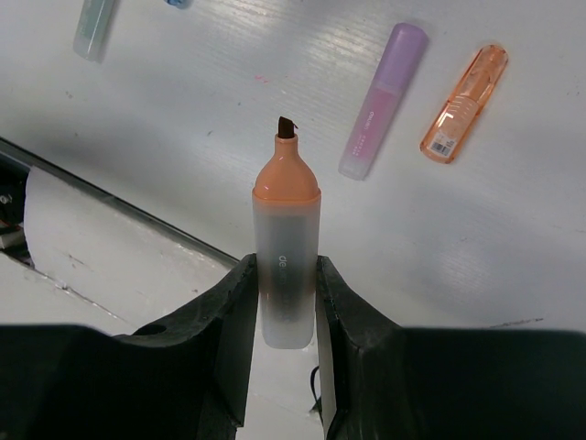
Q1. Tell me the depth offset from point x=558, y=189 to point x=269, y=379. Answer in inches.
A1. 5.5 in

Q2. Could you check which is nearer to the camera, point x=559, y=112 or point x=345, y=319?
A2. Point x=345, y=319

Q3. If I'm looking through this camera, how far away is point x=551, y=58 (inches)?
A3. 9.5 in

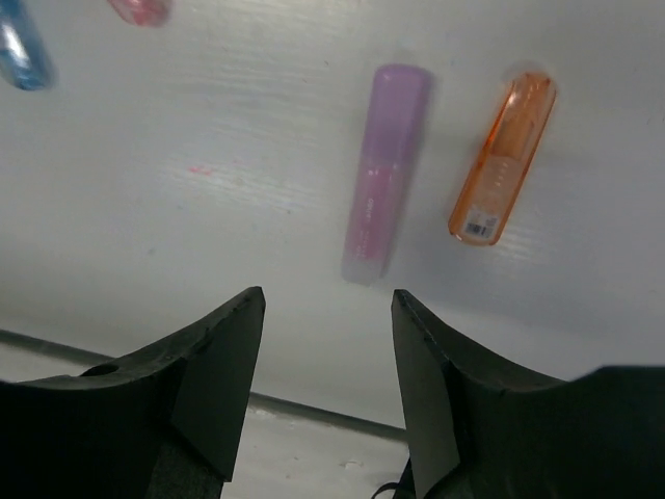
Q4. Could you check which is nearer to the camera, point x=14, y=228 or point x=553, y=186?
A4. Point x=553, y=186

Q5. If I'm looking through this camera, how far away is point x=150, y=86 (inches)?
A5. 8.3 in

